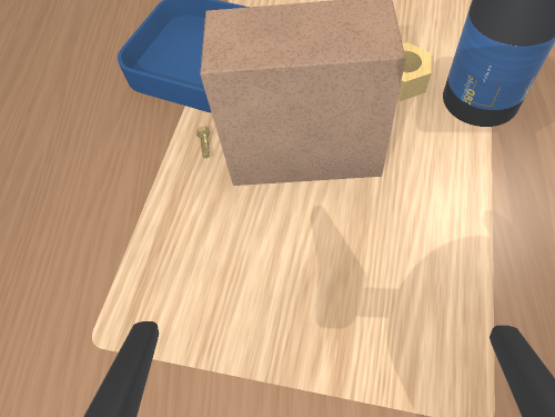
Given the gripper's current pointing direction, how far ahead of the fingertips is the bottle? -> Measured along the approach axis, the fingertips are short of the bottle by 16.9 cm.
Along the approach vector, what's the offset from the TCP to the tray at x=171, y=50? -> The axial distance from the jaws to the tray is 27.9 cm.
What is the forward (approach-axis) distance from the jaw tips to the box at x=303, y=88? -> The approach-axis offset between the TCP and the box is 13.5 cm.
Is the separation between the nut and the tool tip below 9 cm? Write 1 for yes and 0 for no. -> 0
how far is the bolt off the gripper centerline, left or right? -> The arm's lateral step to align the jaws with the bolt is 6.1 cm to the left.
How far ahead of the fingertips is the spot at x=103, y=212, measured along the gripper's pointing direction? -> The forward offset of the spot at x=103, y=212 from the gripper's fingertips along the tool axis is 15.8 cm.
